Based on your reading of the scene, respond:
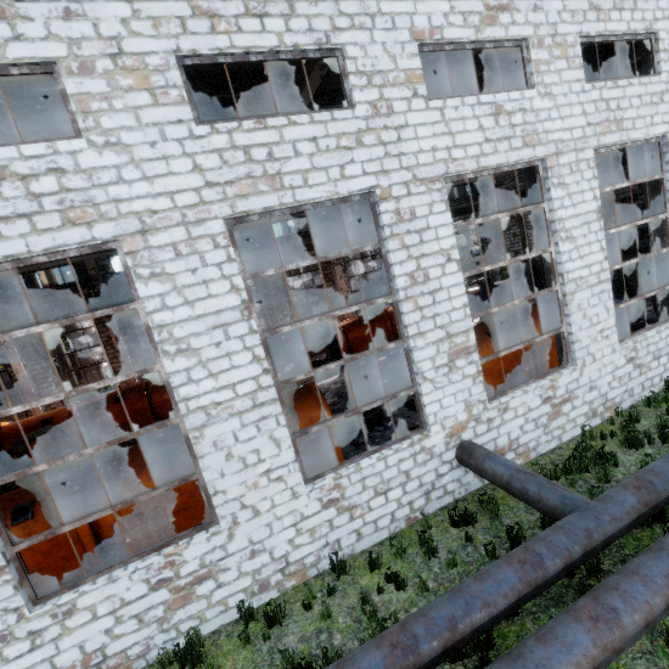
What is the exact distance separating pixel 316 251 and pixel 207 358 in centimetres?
1919

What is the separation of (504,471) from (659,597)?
9.99 ft

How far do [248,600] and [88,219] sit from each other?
7077 mm

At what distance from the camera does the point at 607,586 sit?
4429mm

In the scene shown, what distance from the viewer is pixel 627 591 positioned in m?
4.31

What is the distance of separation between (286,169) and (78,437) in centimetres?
1743

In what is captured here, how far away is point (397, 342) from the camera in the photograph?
26.4 ft

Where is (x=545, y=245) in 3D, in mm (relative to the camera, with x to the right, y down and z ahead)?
(5685, -2393, 10174)

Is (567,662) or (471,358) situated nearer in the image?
(567,662)

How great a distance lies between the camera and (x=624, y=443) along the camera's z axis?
28.4 ft

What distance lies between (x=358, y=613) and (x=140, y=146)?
836 centimetres

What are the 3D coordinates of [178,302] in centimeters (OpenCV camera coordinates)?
(-253, -52, 652)

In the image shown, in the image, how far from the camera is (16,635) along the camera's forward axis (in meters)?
6.13

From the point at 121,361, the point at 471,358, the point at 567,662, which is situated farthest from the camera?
the point at 121,361

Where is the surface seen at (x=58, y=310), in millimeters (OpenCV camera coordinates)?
(-14183, -1213, 20952)

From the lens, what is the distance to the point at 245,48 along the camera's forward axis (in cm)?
658

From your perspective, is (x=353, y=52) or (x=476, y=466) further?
(x=476, y=466)

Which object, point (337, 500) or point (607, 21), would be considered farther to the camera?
point (607, 21)

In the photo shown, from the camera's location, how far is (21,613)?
241 inches

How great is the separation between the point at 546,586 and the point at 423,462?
136 inches

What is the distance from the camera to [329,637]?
20.6ft

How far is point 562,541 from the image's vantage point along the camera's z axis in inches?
207

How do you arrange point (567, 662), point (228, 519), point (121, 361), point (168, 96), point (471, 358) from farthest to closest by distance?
point (121, 361), point (471, 358), point (228, 519), point (168, 96), point (567, 662)
